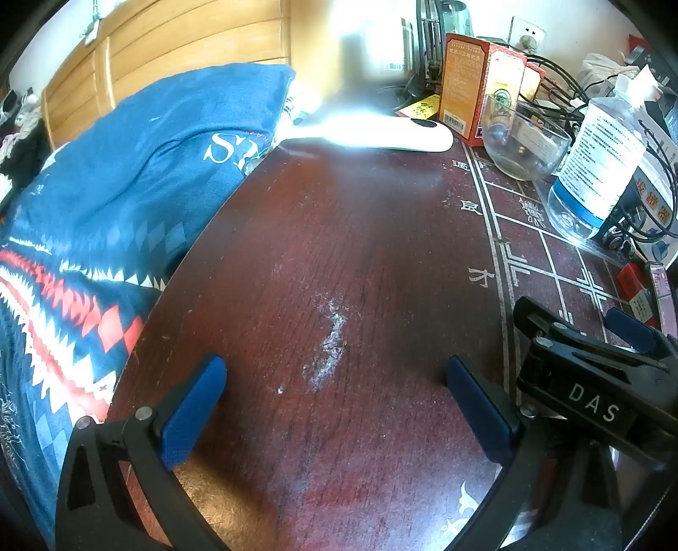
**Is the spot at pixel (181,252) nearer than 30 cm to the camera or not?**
Yep.

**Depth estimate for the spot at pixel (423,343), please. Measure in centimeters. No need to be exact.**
14 cm or so.

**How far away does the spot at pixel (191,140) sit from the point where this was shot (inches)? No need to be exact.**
It's 9 in away.

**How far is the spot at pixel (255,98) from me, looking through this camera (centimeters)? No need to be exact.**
27 cm.

